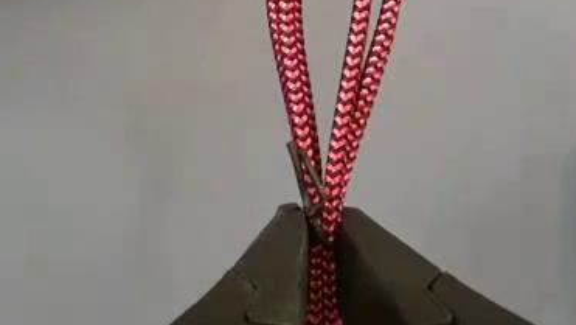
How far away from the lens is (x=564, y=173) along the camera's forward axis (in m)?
0.328

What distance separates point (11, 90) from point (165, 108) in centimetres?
6.4

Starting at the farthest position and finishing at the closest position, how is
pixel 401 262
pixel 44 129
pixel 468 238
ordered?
pixel 468 238
pixel 44 129
pixel 401 262

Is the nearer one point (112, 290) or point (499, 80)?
point (112, 290)

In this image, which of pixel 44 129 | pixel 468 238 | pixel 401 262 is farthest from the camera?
pixel 468 238

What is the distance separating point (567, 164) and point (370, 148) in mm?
150

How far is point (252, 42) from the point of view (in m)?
0.253

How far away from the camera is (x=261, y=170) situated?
24.5cm

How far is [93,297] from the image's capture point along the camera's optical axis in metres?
0.208

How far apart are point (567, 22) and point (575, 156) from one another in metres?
0.097

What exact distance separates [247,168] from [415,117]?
0.106m

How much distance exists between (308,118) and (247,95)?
152mm

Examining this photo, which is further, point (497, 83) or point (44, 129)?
point (497, 83)

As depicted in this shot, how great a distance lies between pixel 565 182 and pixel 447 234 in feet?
0.340

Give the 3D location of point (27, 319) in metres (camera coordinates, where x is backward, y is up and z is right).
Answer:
(-0.197, -0.062, -0.103)

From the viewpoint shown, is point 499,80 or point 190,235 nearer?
point 190,235

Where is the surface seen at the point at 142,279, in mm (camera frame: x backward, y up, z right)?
(-216, -50, -63)

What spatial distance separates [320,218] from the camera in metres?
0.097

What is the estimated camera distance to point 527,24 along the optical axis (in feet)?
1.105

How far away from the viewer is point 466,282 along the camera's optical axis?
0.932ft

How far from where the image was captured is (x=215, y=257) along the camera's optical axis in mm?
230

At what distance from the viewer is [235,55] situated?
0.249 m

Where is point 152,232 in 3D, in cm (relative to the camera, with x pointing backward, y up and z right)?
(-22.1, -3.0, -5.9)
